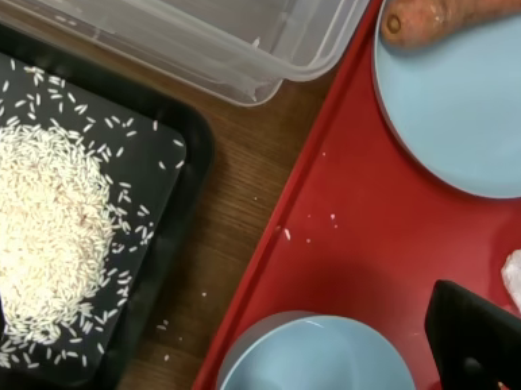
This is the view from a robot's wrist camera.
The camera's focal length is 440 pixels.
move to the carrot at (431, 11) in tool frame ... 5 inches right; 1 inch up; 8 inches forward
end effector to the pale blue plate at (494, 97) axial ... 9 inches
the black tray at (114, 95) left or right of hand ... left
the pale blue plate at (494, 97) lateral offset from jaws ... 8 inches right
